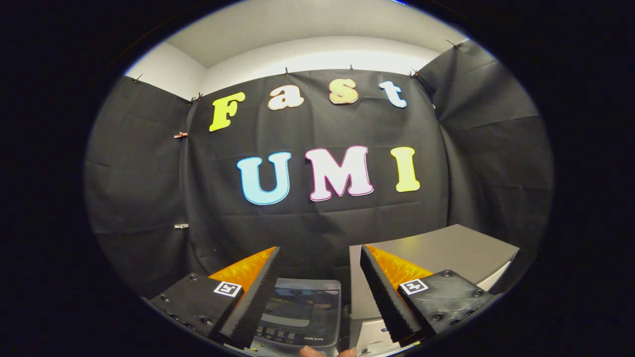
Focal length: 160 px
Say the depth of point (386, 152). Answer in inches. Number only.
34.6

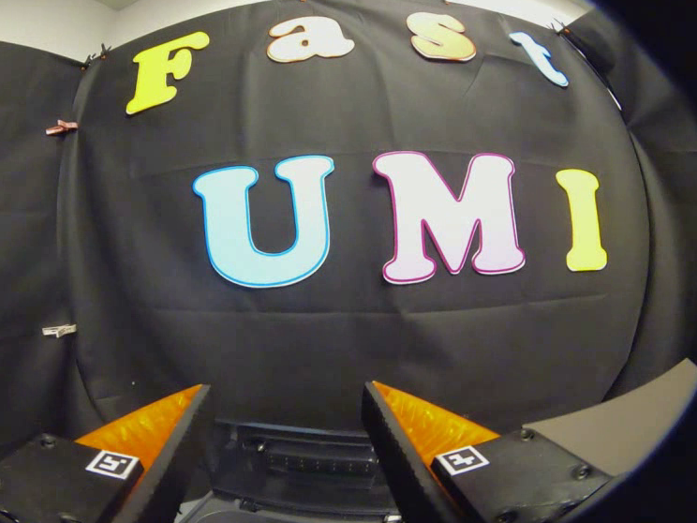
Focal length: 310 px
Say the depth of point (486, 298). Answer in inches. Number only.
25.7

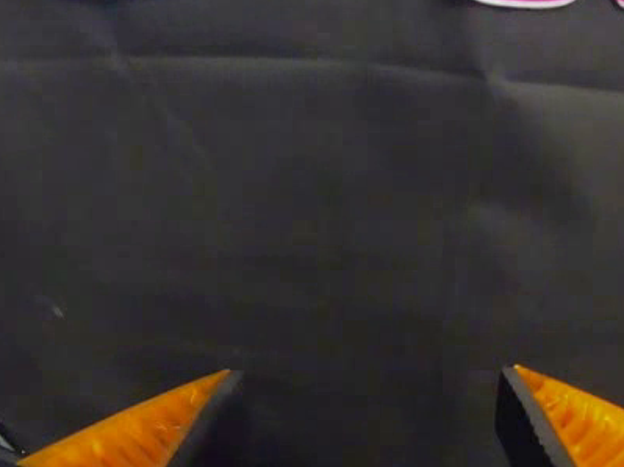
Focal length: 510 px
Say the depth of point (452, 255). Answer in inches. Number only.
19.4

